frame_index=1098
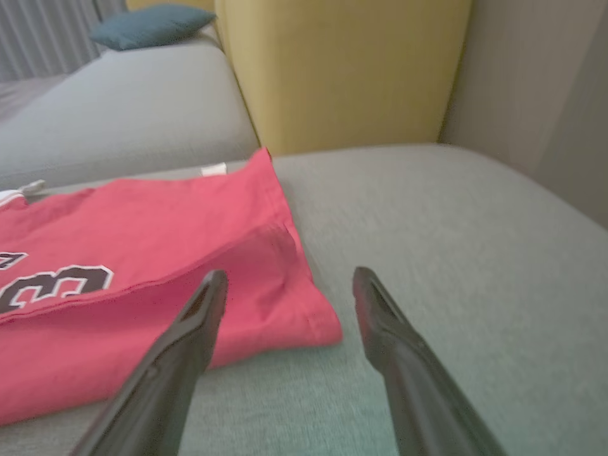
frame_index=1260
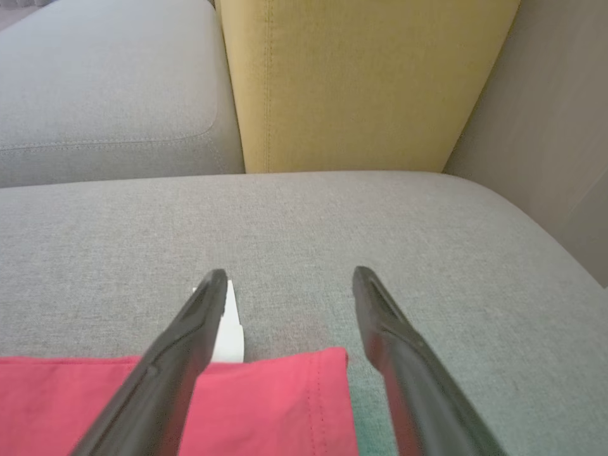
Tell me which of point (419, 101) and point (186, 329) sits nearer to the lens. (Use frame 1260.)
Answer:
Point (186, 329) is in front.
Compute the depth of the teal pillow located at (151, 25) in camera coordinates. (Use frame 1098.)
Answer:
The depth is 136.0 centimeters.
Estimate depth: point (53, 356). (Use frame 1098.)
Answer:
I'd estimate 16.1 centimeters.
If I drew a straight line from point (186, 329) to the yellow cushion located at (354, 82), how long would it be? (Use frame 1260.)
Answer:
Just about 35.5 centimeters.
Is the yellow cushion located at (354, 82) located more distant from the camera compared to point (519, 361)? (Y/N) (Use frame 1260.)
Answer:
Y.
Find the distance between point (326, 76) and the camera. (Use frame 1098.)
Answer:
Approximately 46.2 centimeters.
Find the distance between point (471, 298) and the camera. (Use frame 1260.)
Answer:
Close to 22.0 centimeters.
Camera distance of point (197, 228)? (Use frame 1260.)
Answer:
About 24.0 centimeters from the camera.
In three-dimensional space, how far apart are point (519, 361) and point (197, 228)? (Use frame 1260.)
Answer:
Looks like 23.5 centimeters.
